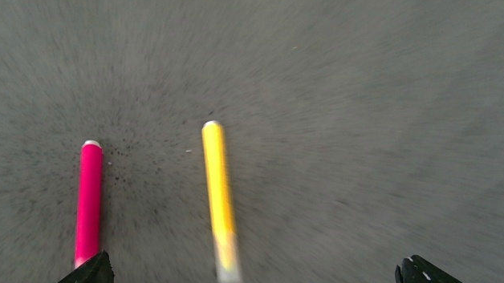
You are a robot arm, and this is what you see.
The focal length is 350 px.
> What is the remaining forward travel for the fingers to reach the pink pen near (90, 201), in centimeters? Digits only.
15.0
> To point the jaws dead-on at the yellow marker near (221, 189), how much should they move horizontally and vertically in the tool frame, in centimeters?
left 0.9 / down 6.8
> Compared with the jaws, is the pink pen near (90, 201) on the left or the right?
left
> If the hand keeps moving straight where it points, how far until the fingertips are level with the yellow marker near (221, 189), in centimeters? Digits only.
16.2
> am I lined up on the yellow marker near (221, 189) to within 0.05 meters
no
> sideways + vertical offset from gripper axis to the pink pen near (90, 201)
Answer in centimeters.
left 11.0 / down 7.2
